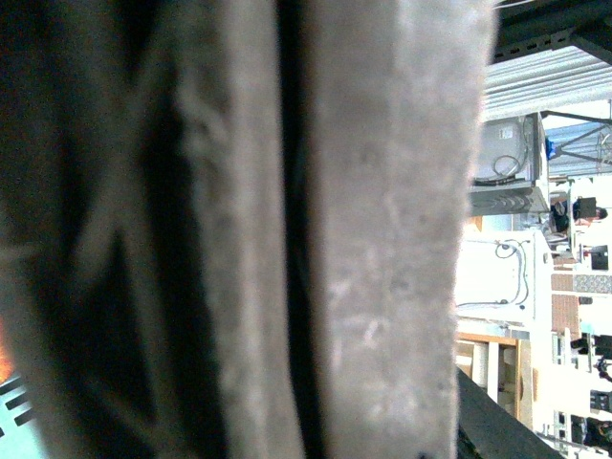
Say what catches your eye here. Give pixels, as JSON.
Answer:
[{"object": "handles", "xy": [382, 230]}]

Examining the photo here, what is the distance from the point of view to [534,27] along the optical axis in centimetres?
59.9

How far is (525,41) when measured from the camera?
0.615 m

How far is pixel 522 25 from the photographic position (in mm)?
607

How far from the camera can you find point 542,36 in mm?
602

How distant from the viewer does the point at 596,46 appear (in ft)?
1.825

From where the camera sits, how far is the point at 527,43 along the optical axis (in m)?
0.617

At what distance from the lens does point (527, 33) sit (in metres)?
0.609
